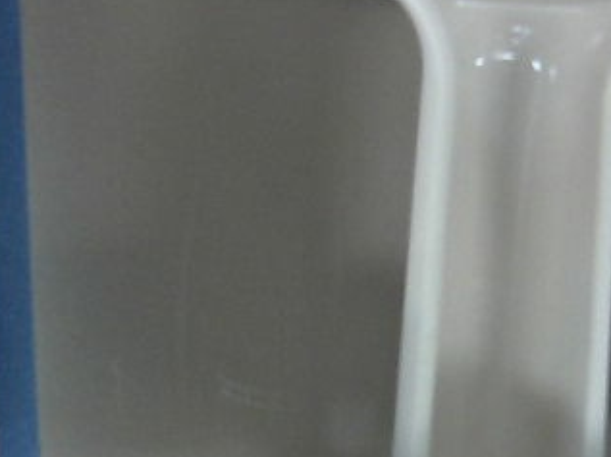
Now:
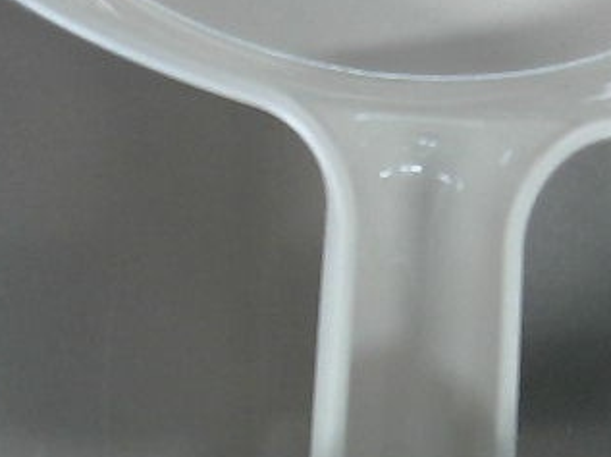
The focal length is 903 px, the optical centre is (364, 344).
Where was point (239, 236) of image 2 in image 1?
[319, 145]
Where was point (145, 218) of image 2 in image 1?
[226, 125]
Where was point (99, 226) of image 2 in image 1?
[181, 132]
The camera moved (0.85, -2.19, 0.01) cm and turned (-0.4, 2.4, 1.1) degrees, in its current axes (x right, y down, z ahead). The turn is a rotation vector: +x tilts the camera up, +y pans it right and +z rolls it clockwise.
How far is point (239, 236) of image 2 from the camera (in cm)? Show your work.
Match in image 1: (319, 145)
Lens distortion: small
Corrected for the turn = (319, 145) rotated by (0.4, -2.4, -1.1) degrees = (277, 139)
Parallax in y = 139 - 236 = -97 px
Pixels from centre = 139 - 344 = -205 px
Depth = (focal length × move down - pixels from centre × move ahead) / parallax = (903 × (-2.19) - (-205) × 0.01) / (-97) = (-1977.57 - (-2.05)) / (-97) = -1975.52 / (-97) = 20.4 cm
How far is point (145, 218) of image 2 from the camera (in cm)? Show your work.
Match in image 1: (226, 125)
Lens distortion: small
Corrected for the turn = (226, 125) rotated by (0.4, -2.4, -1.1) degrees = (182, 120)
Parallax in y = 120 - 218 = -98 px
Pixels from centre = 120 - 344 = -224 px
Depth = (focal length × move down - pixels from centre × move ahead) / parallax = (903 × (-2.19) - (-224) × 0.01) / (-98) = (-1977.57 - (-2.24)) / (-98) = -1975.33 / (-98) = 20.2 cm
